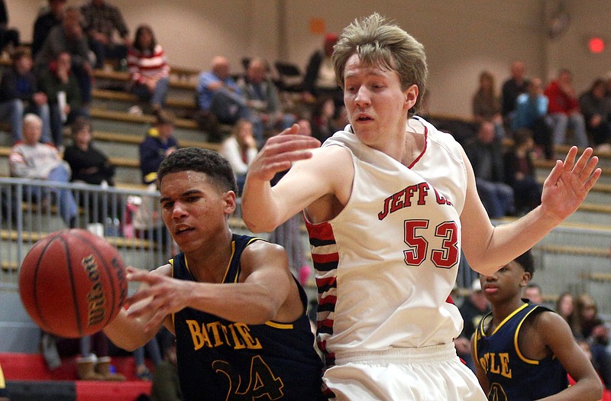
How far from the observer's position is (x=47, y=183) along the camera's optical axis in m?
9.16

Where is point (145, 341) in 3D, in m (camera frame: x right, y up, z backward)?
(-0.71, -0.63, -3.96)

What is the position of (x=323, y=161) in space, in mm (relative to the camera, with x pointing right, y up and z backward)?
(74, 162, -3688)

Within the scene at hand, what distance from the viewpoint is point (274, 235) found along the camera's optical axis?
1014 cm

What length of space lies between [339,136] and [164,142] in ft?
26.1

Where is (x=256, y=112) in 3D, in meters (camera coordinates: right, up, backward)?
(-0.81, 1.44, -14.61)

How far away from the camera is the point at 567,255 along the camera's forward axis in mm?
12180

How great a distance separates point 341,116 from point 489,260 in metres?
11.0

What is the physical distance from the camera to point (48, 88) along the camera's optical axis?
1210 centimetres

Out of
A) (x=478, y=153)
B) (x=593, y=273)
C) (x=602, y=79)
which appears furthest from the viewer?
(x=602, y=79)

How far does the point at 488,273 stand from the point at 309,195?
4.06 ft

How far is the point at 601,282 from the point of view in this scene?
12.4 metres

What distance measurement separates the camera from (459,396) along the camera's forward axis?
12.6ft

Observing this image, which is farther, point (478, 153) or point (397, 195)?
point (478, 153)

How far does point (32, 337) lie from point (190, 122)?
603 centimetres

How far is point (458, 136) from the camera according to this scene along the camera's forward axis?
52.5ft

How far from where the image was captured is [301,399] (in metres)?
3.96

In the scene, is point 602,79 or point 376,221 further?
point 602,79

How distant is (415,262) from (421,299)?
0.16 meters

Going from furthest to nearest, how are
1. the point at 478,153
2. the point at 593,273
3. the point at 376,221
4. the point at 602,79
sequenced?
the point at 602,79 → the point at 478,153 → the point at 593,273 → the point at 376,221

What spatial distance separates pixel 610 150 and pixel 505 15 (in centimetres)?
530

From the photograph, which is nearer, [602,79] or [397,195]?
[397,195]

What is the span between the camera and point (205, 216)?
3.89m
